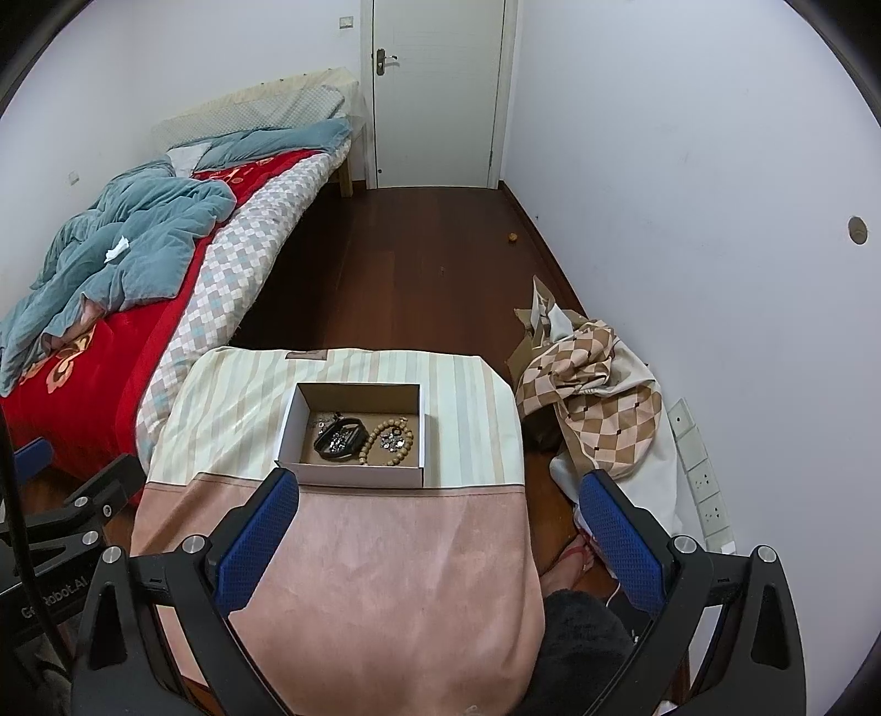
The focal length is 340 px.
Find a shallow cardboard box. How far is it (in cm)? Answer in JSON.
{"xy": [374, 403], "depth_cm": 47.2}
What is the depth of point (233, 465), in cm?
40.9
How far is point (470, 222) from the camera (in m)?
1.790
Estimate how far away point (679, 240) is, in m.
0.640
